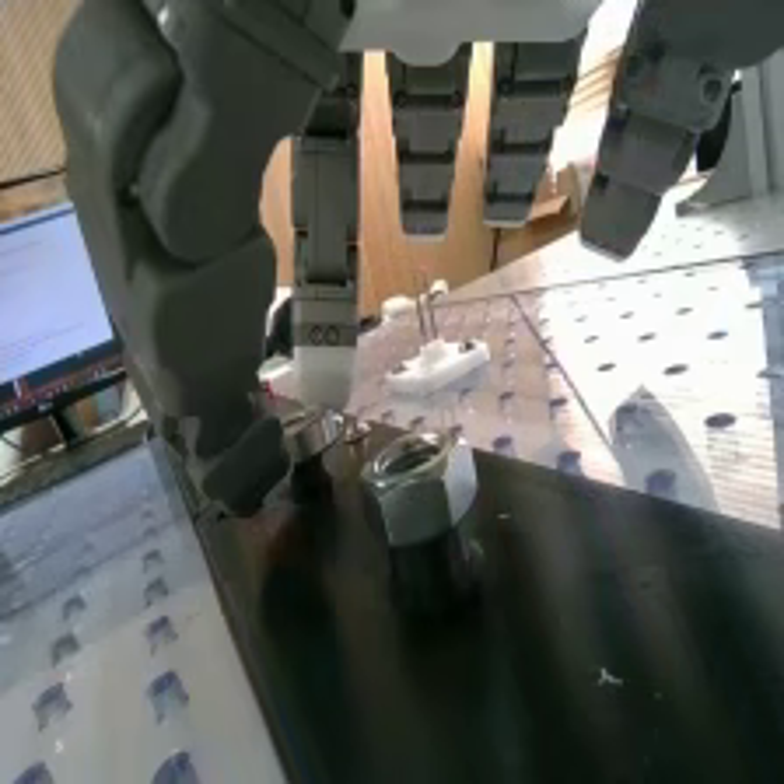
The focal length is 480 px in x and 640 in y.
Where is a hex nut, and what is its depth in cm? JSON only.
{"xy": [418, 488], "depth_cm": 7.7}
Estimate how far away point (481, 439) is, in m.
0.151
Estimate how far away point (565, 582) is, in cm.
7.5
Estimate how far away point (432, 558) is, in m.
0.080
